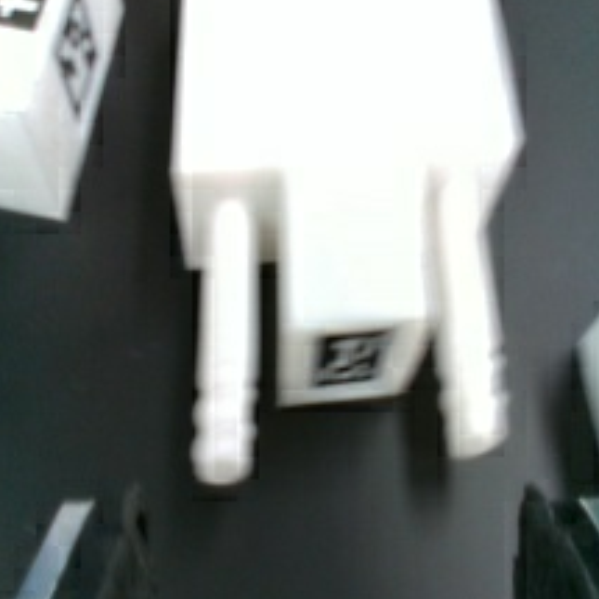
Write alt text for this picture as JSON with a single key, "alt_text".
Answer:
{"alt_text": "Slightly blurry close-up of white parts with rounded rods and black-and-white tags on a dark surface, with gripper fingers at the bottom corners."}
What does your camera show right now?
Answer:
It shows white furniture-like parts on a dark surface, including a large blocky piece with two rounded rods and a block bearing a black-and-white square tag, with gripper fingers at the bottom corners.
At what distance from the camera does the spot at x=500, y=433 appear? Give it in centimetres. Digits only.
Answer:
13.9
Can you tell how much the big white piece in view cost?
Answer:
No, its price can't be told from this photo.
